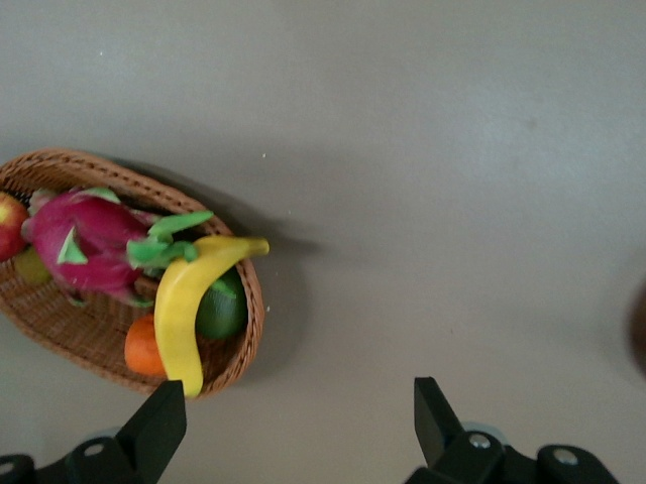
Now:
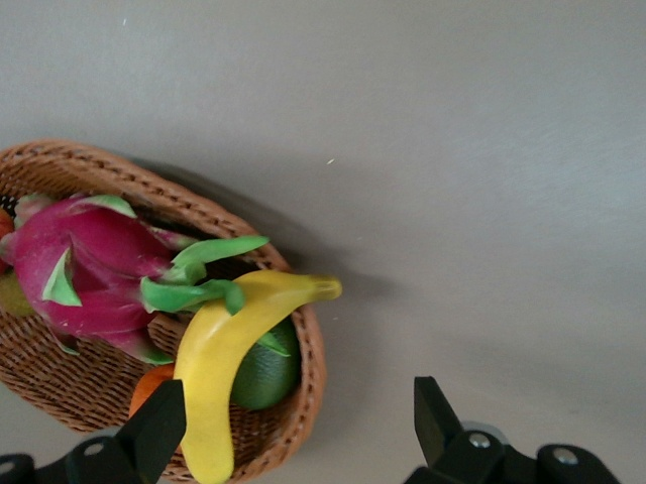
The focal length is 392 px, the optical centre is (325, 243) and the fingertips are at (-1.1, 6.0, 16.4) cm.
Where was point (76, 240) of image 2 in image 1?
[78, 221]
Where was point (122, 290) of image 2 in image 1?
[114, 255]
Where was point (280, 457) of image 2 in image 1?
[236, 373]
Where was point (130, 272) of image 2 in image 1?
[119, 242]
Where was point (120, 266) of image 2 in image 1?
[111, 238]
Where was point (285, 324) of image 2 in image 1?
[232, 274]
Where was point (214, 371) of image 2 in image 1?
[182, 307]
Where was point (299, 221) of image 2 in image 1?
[243, 201]
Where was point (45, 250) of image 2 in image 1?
[57, 229]
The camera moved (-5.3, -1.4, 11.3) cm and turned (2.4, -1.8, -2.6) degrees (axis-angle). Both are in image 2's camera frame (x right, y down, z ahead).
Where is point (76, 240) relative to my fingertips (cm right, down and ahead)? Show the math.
Same point in image 1: (78, 221)
Lens distortion: small
Corrected for the turn = (78, 221) rotated by (-2.4, 1.8, 2.6) degrees = (96, 227)
Parallax in x = 96 - 76 = 20 px
Pixels from centre = 96 - 325 = -229 px
Depth = (focal length · move right - pixels from centre · move ahead) / parallax = (392 · (-5.3) - (-229) · 11.3) / 20 = (-2077.6 - (-2587.7)) / 20 = 510.1 / 20 = 25.5 cm
Right of the camera ≈ -16.4 cm
Down from the camera ≈ -0.2 cm
From the fingertips = (right, down, depth) - fingertips = (-16.4, -0.2, 25.5) - (-1.1, 6.0, 16.4) = (-15.3, -6.2, 9.1) cm
Between the fingers? no
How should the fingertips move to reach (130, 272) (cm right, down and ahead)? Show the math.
Same point in image 1: (119, 242)
Lens distortion: small
Corrected for the turn = (119, 242) rotated by (-2.4, 1.8, 2.6) degrees = (134, 249)
Parallax in y = 249 - 272 = -23 px
Pixels from centre = 249 - 243 = 6 px
Depth = (focal length · move down - pixels from centre · move ahead) / parallax = (392 · (-1.4) - 6 · 11.3) / (-23) = (-548.8 - 67.8) / (-23) = -616.6 / (-23) = 26.8 cm
Right of the camera = (x - centre x) · depth / focal length = (130 - 325) · 26.8 / 392 = -13.3 cm
Down from the camera = (y - centre y) · depth / focal length = (272 - 243) · 26.8 / 392 = 2.0 cm
From the fingertips = (right, down, depth) - fingertips = (-13.3, 2.0, 26.8) - (-1.1, 6.0, 16.4) = (-12.2, -4.0, 10.4) cm
Between the fingers? no
